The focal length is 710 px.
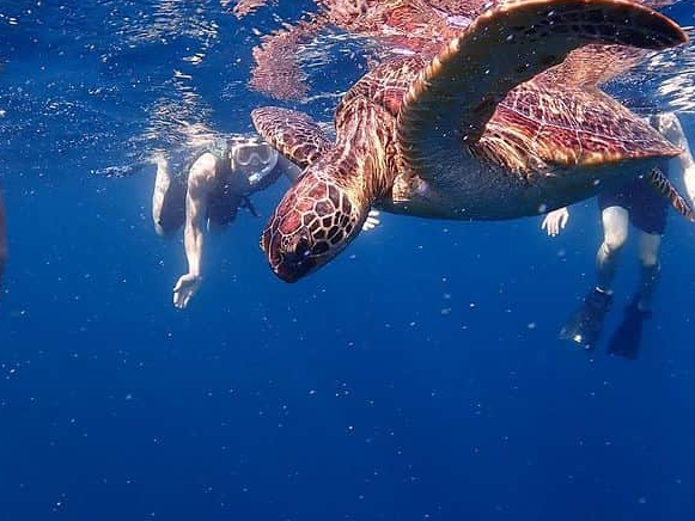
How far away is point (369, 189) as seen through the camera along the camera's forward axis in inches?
176

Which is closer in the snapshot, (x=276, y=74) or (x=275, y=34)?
(x=275, y=34)

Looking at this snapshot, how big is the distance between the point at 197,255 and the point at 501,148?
823cm

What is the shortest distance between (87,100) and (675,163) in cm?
1237

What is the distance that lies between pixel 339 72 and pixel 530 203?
24.8ft

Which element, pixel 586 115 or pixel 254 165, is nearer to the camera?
pixel 586 115

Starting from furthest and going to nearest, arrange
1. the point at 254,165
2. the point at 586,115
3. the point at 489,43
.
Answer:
the point at 254,165, the point at 586,115, the point at 489,43

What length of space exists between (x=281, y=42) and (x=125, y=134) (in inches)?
365

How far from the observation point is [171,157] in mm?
22371

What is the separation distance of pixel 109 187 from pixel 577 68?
25.8m

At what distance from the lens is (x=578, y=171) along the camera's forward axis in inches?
215

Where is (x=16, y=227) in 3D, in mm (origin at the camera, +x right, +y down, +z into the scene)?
(-26388, -2664, 54313)

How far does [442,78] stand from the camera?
3.37 meters

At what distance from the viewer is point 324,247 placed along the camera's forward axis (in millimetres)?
3738

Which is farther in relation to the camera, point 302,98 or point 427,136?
point 302,98

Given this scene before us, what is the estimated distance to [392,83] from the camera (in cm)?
585

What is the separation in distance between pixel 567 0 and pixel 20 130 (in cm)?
1751

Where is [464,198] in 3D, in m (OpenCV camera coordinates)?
(0.85, -0.47, 5.36)

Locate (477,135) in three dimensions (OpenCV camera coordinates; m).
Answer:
(0.75, -0.74, 4.22)

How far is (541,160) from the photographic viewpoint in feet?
17.1

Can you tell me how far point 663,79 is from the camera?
15694mm

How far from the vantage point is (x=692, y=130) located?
26.0 metres

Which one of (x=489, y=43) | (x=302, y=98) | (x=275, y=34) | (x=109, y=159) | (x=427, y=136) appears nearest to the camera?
(x=489, y=43)
